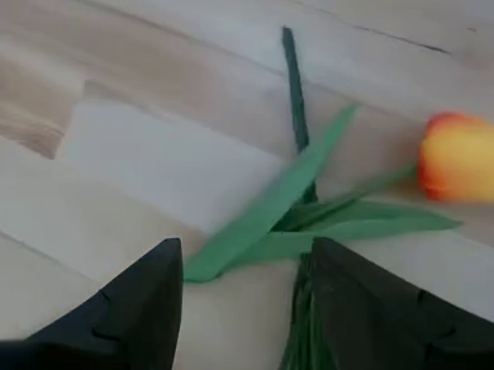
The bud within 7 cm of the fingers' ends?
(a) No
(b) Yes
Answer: a
